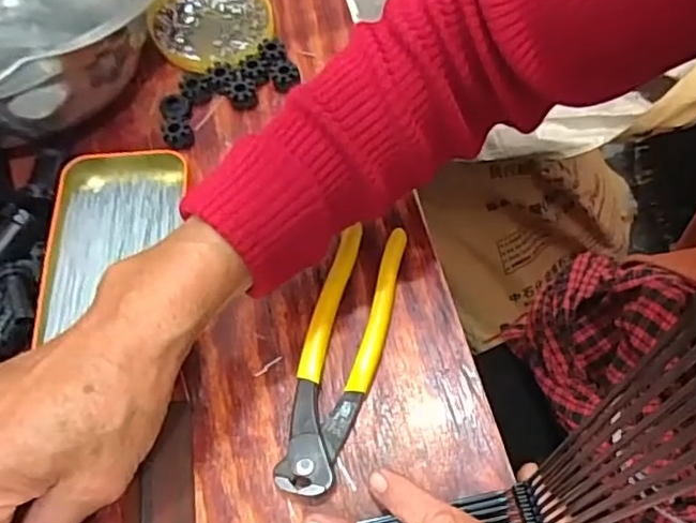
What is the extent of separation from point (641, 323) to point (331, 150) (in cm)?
26.9

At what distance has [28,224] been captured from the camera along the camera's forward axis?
15.73 inches

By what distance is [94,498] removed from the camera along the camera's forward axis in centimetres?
27.0

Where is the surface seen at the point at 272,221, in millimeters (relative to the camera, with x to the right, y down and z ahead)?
(-31, -15, 286)

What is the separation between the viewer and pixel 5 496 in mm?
249

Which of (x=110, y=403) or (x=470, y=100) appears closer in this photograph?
(x=110, y=403)

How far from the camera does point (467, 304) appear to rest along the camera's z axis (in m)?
1.041

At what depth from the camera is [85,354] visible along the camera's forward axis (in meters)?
0.268

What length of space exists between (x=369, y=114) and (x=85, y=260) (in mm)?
207

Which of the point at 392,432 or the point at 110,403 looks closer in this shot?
the point at 110,403

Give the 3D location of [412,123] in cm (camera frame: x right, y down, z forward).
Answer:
(3.3, -6.3, 30.4)

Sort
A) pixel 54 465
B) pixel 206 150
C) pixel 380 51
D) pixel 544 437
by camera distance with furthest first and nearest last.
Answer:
pixel 544 437
pixel 206 150
pixel 380 51
pixel 54 465

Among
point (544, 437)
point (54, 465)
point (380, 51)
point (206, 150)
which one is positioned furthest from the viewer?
point (544, 437)

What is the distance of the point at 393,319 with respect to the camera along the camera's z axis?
0.360m

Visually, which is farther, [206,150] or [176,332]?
[206,150]

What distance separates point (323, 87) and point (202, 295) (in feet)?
0.363

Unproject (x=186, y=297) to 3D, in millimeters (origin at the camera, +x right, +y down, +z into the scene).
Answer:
(-65, 18, 274)

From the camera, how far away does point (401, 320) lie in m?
0.359

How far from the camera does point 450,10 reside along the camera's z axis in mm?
298

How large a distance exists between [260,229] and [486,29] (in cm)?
13.3

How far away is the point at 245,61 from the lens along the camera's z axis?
46.3cm

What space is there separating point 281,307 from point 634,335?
0.834 feet

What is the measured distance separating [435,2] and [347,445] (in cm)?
22.2
